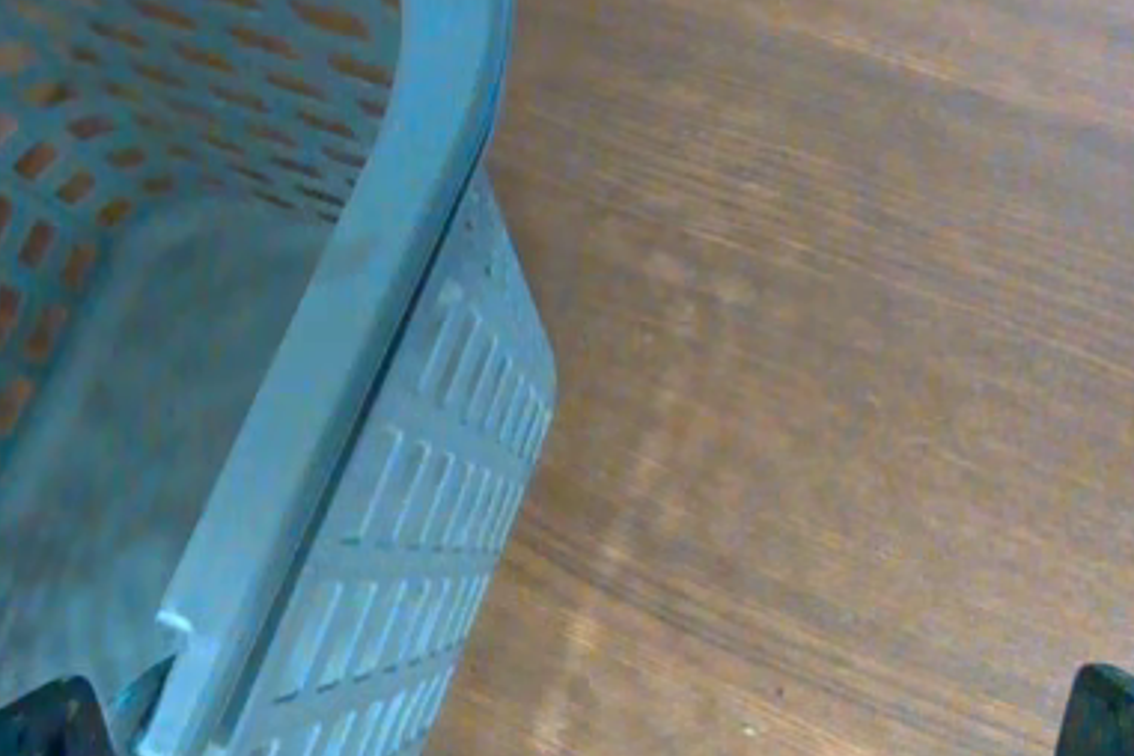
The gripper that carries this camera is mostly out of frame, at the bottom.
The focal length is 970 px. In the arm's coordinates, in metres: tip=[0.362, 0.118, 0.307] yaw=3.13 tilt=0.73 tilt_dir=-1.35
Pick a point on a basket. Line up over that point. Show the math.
Basket: at (96, 376)
Going straight down, the gripper lands at: (737, 653)
Gap right in the picture ≈ -0.285 m
Gap up in the picture ≈ 0.117 m
Picture right, in the arm's axes = (cos(yaw), sin(yaw)) = (cos(3.13), sin(3.13)) = (-1.000, 0.012)
Picture up, in the arm's axes = (-sin(yaw), cos(yaw)) = (-0.012, -1.000)
Move = gap right × picture right + gap up × picture up = -0.285 × (-1.000, 0.012) + 0.117 × (-0.012, -1.000) = (0.284, -0.120) m
Goal = tip + move = (0.362, 0.118) + (0.284, -0.120) = (0.646, -0.002) m
Length of the move = √(0.284² + (-0.120)²) = 0.308 m
Lined up to begin with (within 0.02 m)? 0.308 ≥ 0.02, so no
